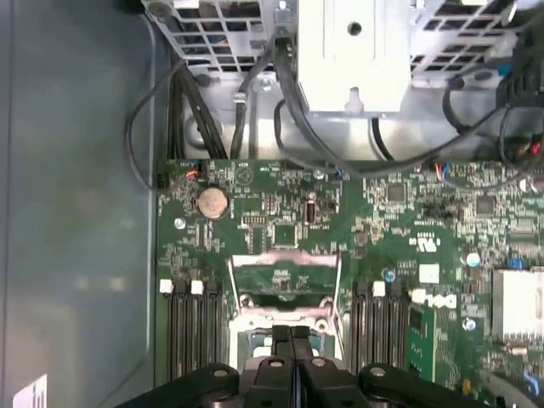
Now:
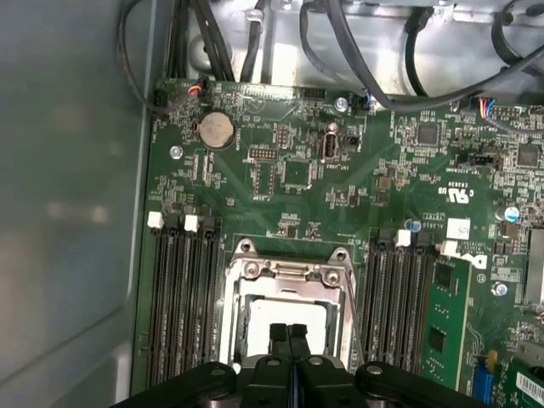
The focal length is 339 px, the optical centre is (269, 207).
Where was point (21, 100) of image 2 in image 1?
[60, 231]
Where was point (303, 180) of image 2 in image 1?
[291, 240]
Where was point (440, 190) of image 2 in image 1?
[411, 241]
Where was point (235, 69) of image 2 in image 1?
[226, 143]
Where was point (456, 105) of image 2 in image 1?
[418, 167]
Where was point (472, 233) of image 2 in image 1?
[441, 276]
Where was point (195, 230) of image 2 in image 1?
[200, 293]
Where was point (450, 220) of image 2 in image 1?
[421, 266]
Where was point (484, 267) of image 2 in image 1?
[454, 306]
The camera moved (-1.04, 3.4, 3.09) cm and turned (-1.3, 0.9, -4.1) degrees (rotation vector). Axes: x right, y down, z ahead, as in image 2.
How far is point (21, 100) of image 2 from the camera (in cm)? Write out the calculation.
Match in image 1: (60, 231)
Lens distortion: small
Without the rotation = (60, 231) rotated by (1.3, -0.9, 4.1) degrees = (52, 208)
Shift in y = 208 − 100 = 108 px
Pixels from centre = 208 − 207 = 1 px
Depth = (focal length × move down − pixels from centre × move ahead) / shift = (339 × 3.4 − 1 × 3.09) / 108 = (1152.6 − 3.09) / 108 = 1149.51 / 108 = 10.6 cm
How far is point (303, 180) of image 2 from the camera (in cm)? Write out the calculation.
Match in image 1: (291, 240)
Lens distortion: small
Without the rotation = (291, 240) rotated by (1.3, -0.9, 4.1) degrees = (283, 234)
Shift in y = 234 − 180 = 54 px
Pixels from centre = 234 − 207 = 27 px
Depth = (focal length × move down − pixels from centre × move ahead) / shift = (339 × 3.4 − 27 × 3.09) / 54 = (1152.6 − 83.43) / 54 = 1069.17 / 54 = 19.8 cm
